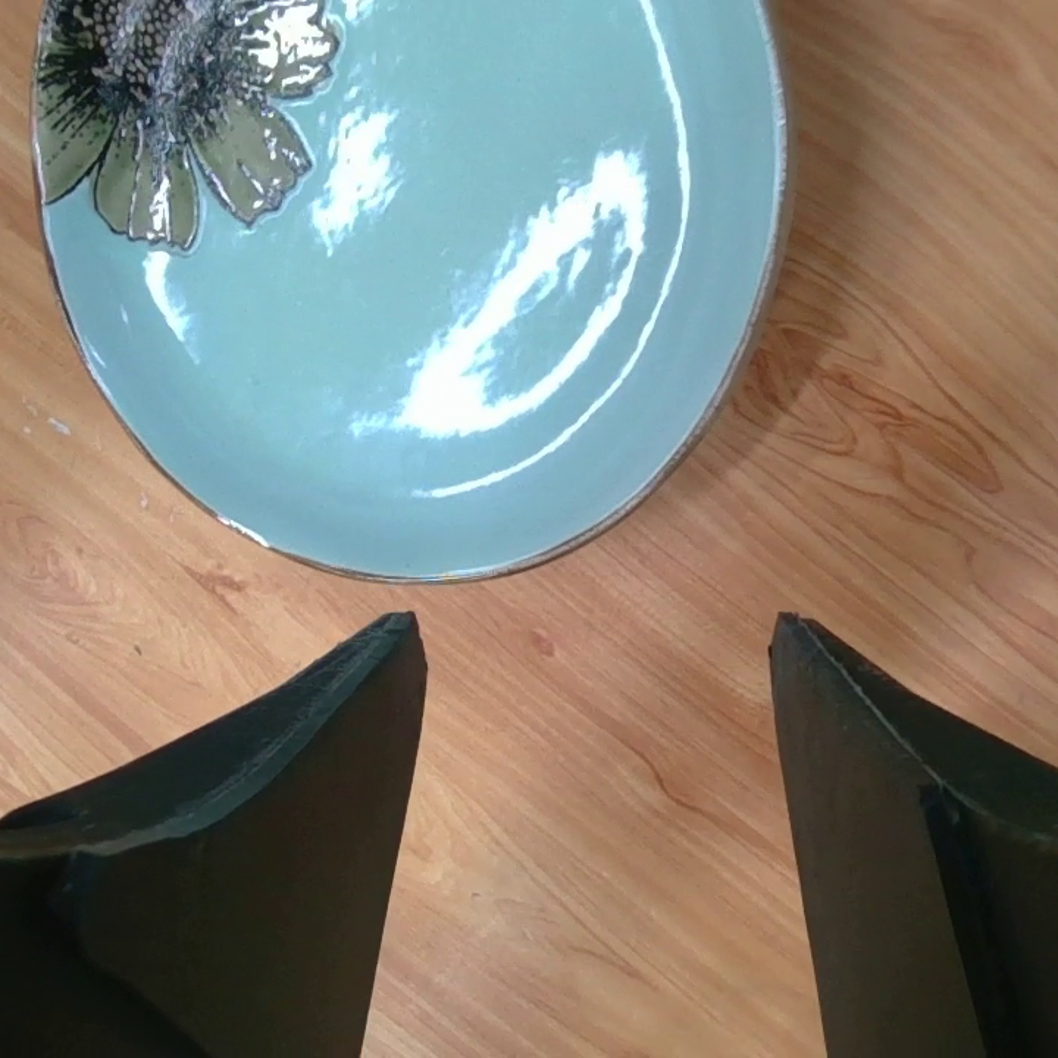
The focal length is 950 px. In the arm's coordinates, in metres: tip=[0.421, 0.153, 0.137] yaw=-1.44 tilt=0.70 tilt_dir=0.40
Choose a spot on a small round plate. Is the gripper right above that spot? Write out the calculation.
Small round plate: pixel (415, 210)
Where the gripper would land: (690, 499)
Offset right in the picture ≈ -0.071 m
Offset up in the picture ≈ 0.078 m
Picture right, in the arm's axes = (cos(yaw), sin(yaw)) = (cos(-1.44), sin(-1.44)) = (0.130, -0.991)
Picture up, in the arm's axes = (-sin(yaw), cos(yaw)) = (0.991, 0.130)
Move = offset right * picture right + offset up * picture up = -0.071 * (0.130, -0.991) + 0.078 * (0.991, 0.130) = (0.068, 0.081) m
Target = tip + move = (0.421, 0.153) + (0.068, 0.081) = (0.489, 0.234) m
Length of the move = sqrt(0.068^2 + 0.081^2) = 0.106 m
Lined up (within 0.02 m)? 0.106 >= 0.02, so no
